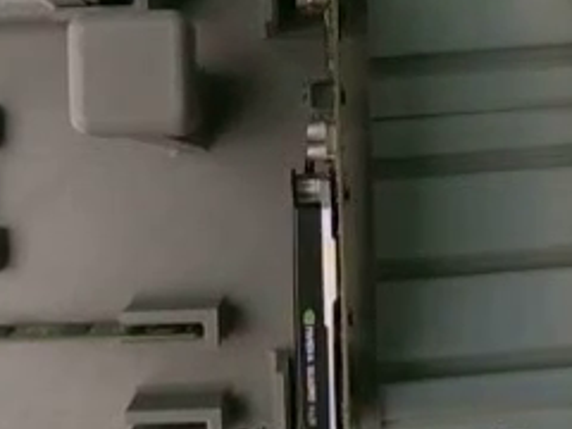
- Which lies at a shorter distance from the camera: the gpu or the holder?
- the holder
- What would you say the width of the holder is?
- 1.2 in
